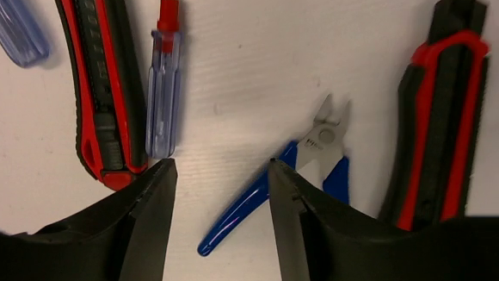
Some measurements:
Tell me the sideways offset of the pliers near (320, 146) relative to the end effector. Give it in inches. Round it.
2 inches to the right
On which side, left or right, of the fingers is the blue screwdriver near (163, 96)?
left
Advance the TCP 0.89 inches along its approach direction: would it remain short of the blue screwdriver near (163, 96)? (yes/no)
yes
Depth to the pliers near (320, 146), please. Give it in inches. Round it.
7 inches
